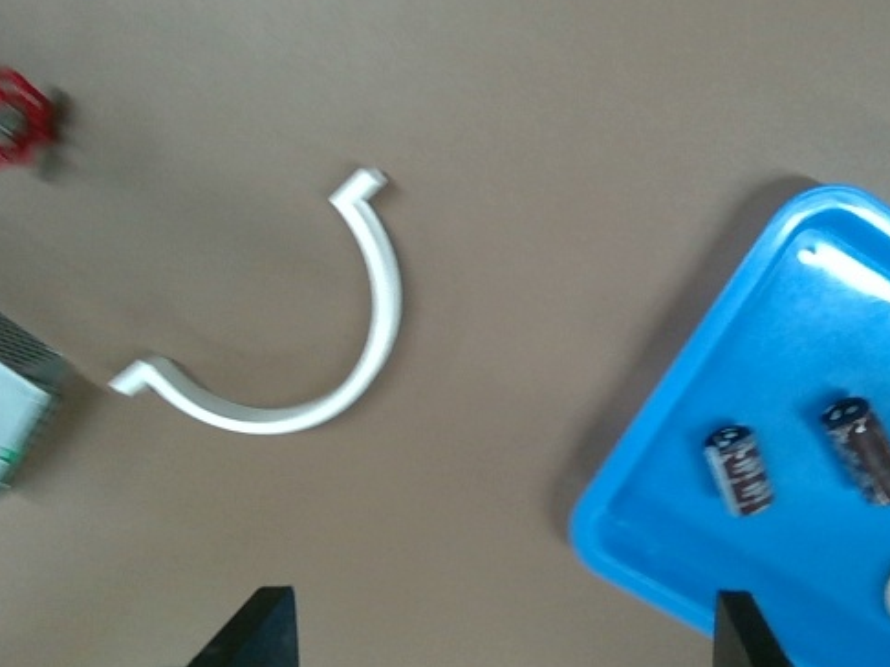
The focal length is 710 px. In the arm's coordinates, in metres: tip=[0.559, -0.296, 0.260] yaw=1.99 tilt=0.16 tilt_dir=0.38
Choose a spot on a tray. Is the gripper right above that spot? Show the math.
Tray: at (654, 528)
Where the gripper would land: (534, 355)
Error right in the picture ≈ 0.074 m
Error up in the picture ≈ -0.115 m
Picture right, in the arm's axes = (cos(yaw), sin(yaw)) = (cos(1.99), sin(1.99)) = (-0.407, 0.913)
Picture up, in the arm's axes = (-sin(yaw), cos(yaw)) = (-0.913, -0.407)
Move = error right · picture right + error up · picture up = 0.074 · (-0.407, 0.913) + (-0.115) · (-0.913, -0.407) = (0.075, 0.114) m
New position = tip + move = (0.559, -0.296) + (0.075, 0.114) = (0.634, -0.182) m
Length of the move = √(0.075² + 0.114²) = 0.136 m
Lined up (within 0.02 m)? 0.136 ≥ 0.02, so no
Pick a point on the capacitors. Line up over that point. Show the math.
Capacitors: at (737, 468)
Where the gripper would land: (534, 355)
Error right in the picture ≈ 0.116 m
Error up in the picture ≈ -0.062 m
Picture right, in the arm's axes = (cos(yaw), sin(yaw)) = (cos(1.99), sin(1.99)) = (-0.407, 0.913)
Picture up, in the arm's axes = (-sin(yaw), cos(yaw)) = (-0.913, -0.407)
Move = error right · picture right + error up · picture up = 0.116 · (-0.407, 0.913) + (-0.062) · (-0.913, -0.407) = (0.009, 0.131) m
New position = tip + move = (0.559, -0.296) + (0.009, 0.131) = (0.568, -0.165) m
Length of the move = √(0.009² + 0.131²) = 0.131 m
Lined up before the move (within 0.02 m)? 0.131 ≥ 0.02, so no
